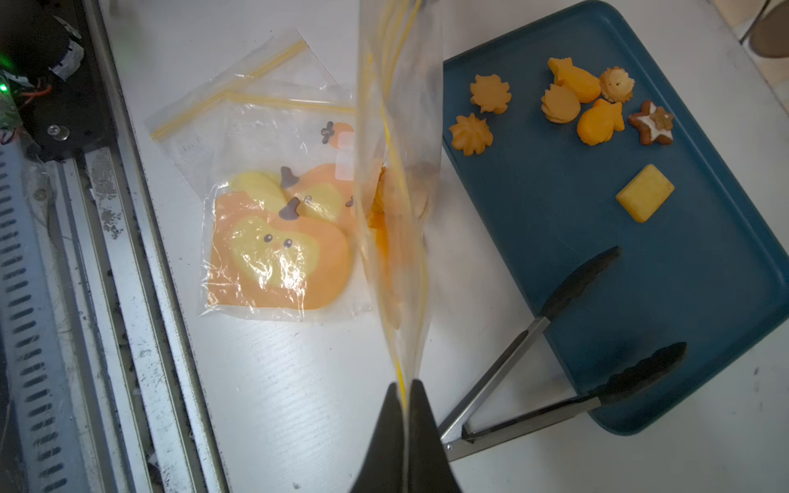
Whats the length of the yellow square at column 647, row 190
A) 10.1 centimeters
B) 3.0 centimeters
C) 18.6 centimeters
D) 5.5 centimeters
=> D
Distance of the blue tray at column 694, row 284 relative to the yellow square at column 647, row 190?
A) 5.6 centimeters
B) 10.2 centimeters
=> B
depth from camera for the blue tray at column 694, row 284
A) 28.2 centimeters
B) 14.0 centimeters
=> A
Tell me how far into the scene the yellow square at column 647, row 190 sits, measured from the camera.
A) 19.3 centimeters
B) 28.4 centimeters
=> B
